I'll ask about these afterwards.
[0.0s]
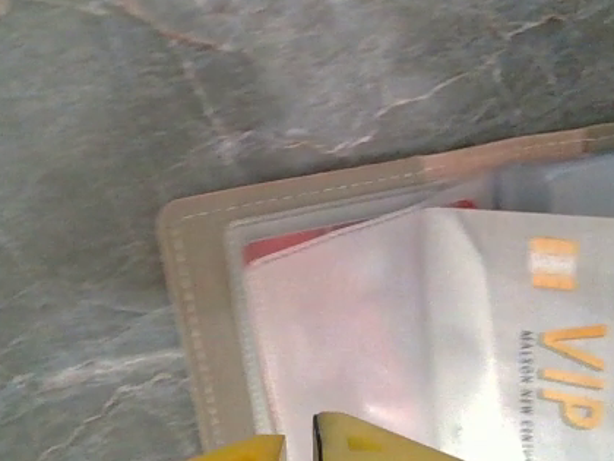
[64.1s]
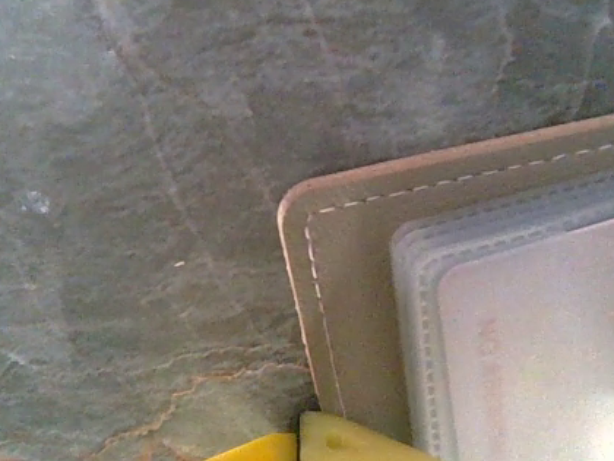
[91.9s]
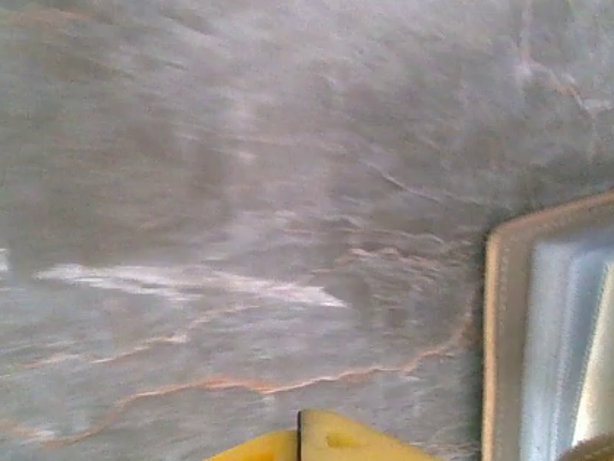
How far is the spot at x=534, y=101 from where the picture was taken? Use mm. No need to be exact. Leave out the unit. 150
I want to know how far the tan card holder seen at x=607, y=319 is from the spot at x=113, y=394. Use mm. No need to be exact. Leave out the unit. 135
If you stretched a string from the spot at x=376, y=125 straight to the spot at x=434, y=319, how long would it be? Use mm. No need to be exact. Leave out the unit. 60
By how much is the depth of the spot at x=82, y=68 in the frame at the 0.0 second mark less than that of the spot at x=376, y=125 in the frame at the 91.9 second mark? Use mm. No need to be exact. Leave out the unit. 25
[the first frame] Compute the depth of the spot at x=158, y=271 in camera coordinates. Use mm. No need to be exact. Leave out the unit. 128
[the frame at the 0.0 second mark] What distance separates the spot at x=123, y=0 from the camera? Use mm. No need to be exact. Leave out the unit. 111
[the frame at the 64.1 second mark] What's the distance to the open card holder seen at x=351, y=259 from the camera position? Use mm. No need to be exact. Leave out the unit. 80
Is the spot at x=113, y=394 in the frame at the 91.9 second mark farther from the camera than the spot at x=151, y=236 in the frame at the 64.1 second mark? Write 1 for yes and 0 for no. 1
